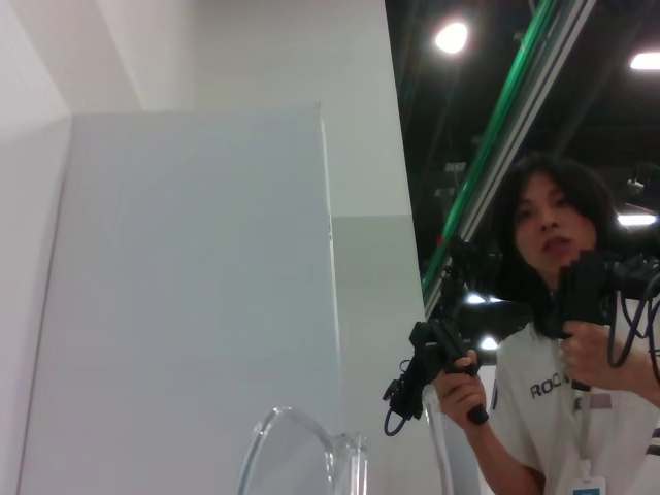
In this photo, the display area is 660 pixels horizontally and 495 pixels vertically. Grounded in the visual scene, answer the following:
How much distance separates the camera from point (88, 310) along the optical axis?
83.2cm

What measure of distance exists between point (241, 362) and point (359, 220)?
130.2 centimetres

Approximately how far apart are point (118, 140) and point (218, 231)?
0.746 feet

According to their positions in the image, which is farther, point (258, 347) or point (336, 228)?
point (336, 228)

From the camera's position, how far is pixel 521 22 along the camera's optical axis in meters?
3.590

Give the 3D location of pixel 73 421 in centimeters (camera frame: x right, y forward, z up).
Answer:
(-30.5, 77.4, -20.9)

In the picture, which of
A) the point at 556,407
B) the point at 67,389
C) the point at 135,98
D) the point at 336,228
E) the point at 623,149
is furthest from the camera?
the point at 623,149

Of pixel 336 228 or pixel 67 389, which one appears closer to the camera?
pixel 67 389

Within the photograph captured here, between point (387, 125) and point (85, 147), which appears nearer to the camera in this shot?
point (85, 147)

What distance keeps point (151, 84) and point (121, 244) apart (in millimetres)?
799

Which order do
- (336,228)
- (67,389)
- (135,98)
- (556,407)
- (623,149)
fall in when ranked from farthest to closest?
(623,149), (336,228), (135,98), (556,407), (67,389)

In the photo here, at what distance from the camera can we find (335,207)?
2099mm

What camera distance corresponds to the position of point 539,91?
2.891 m

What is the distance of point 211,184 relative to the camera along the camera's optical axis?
92.9 centimetres

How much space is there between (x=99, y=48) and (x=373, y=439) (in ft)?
3.989

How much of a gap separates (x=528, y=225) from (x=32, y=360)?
0.776 meters

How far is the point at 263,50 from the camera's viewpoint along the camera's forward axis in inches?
94.63

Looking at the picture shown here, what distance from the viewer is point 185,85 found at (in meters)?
2.069

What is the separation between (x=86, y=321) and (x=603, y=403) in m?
0.702

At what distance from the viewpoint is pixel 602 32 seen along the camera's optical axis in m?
3.296

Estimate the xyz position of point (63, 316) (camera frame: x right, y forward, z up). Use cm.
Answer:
(-34.0, 82.8, -8.6)

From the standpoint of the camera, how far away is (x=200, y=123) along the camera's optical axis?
98.5 centimetres

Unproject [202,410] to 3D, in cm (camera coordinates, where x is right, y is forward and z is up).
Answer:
(-15.0, 78.3, -19.9)
